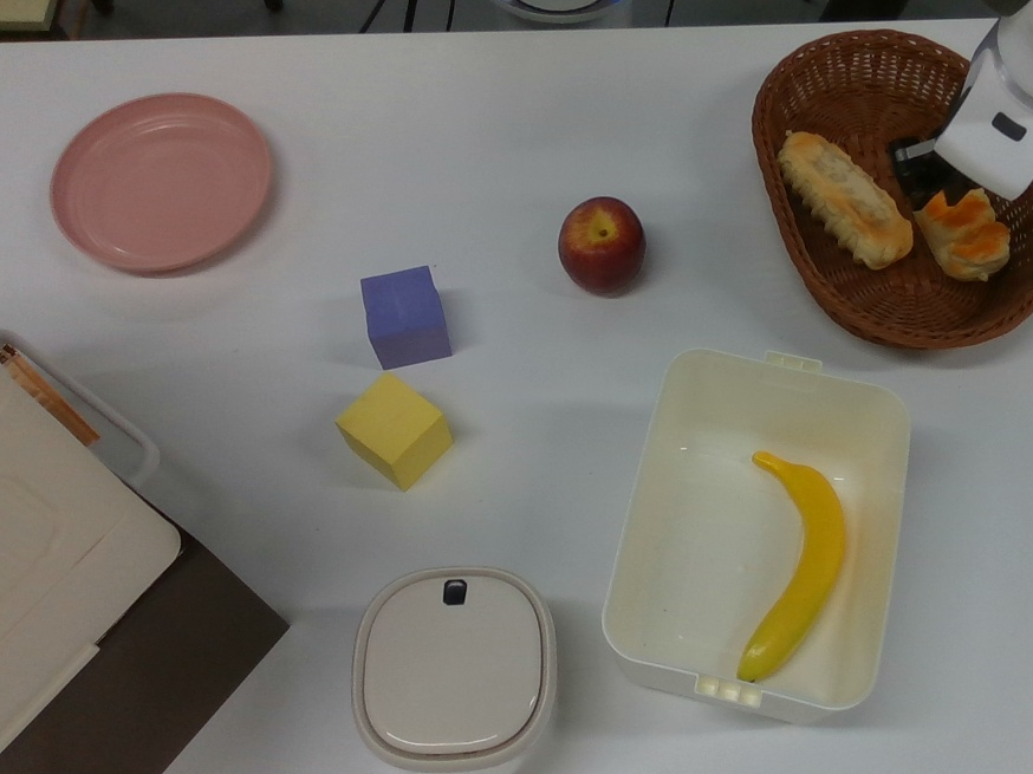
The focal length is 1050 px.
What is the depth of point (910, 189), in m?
0.825
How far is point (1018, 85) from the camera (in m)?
0.653
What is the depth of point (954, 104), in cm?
74.7
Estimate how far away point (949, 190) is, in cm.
88.0
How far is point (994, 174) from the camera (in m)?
0.667
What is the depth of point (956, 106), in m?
0.740
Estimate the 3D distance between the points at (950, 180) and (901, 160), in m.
0.051
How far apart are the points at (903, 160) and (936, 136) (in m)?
0.028
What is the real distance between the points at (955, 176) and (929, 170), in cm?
4.2
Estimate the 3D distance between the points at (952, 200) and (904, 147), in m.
0.112
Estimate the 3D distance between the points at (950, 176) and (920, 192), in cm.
4.2
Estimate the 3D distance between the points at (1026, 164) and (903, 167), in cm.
12.9
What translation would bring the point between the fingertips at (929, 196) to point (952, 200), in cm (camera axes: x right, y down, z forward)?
1.6, 0.5, -1.0
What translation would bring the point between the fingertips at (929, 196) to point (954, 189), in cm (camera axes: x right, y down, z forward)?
1.6, -0.2, -1.6
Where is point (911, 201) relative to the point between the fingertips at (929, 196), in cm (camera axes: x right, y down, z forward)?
-1.9, 0.7, -1.6
